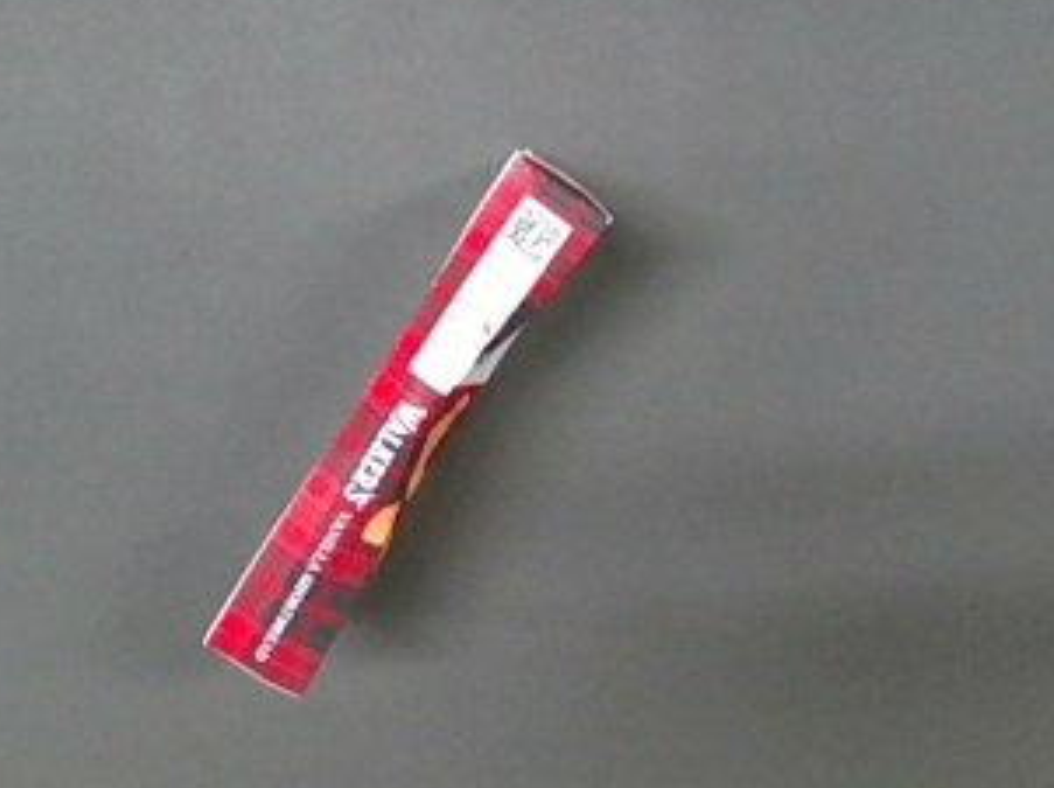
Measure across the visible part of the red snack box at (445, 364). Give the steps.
True span ≈ 22.0 cm
Edge pixels: (246, 670), (570, 175)
Span in pixels = √((570 − 246)² + (670 − 175)²) = 592 px
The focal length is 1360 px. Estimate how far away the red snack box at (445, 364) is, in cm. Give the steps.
Distance from the camera = focal length × true span / span in pixels = 1360 × 22.0 / 592 = 50.5 cm
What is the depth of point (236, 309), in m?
0.558
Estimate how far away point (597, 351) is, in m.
0.563
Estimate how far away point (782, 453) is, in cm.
57.1
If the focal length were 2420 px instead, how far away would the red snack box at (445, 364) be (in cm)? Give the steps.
Distance from the camera = focal length × true span / span in pixels = 2420 × 22.0 / 592 = 89.9 cm
